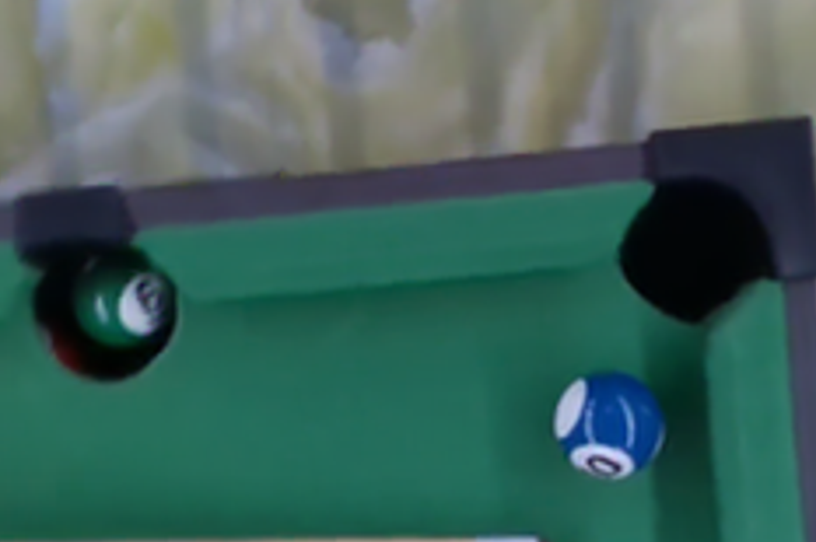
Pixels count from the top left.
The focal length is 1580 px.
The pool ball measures 1.0 inches across.
